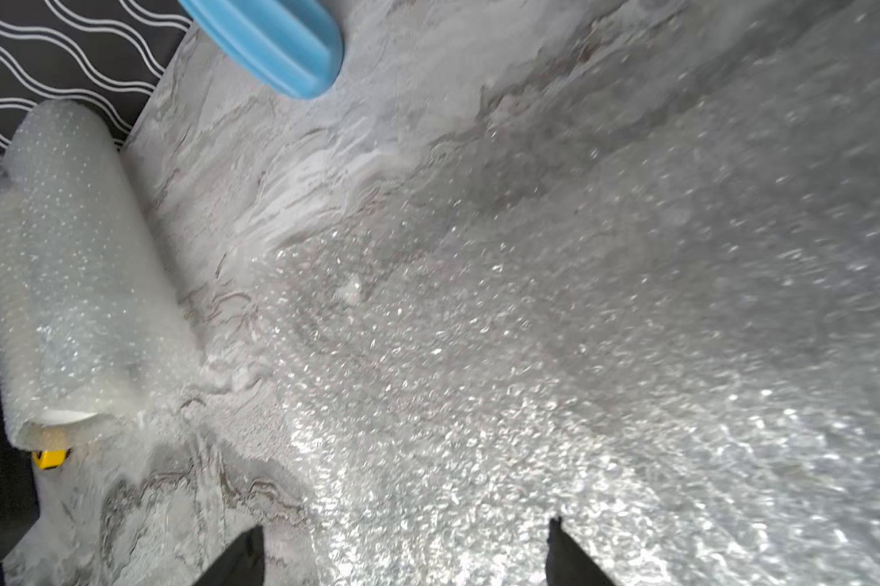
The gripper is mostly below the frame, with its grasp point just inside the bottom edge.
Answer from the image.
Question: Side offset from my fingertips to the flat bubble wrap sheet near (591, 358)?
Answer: 8.2 cm to the right.

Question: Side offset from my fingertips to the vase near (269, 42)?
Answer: 8.5 cm to the left.

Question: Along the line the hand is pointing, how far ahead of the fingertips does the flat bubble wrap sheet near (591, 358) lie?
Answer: 9.6 cm.

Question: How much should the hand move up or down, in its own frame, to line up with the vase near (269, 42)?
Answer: 13.2 cm up.

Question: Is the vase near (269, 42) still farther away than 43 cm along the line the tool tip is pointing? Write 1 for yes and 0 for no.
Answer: 0

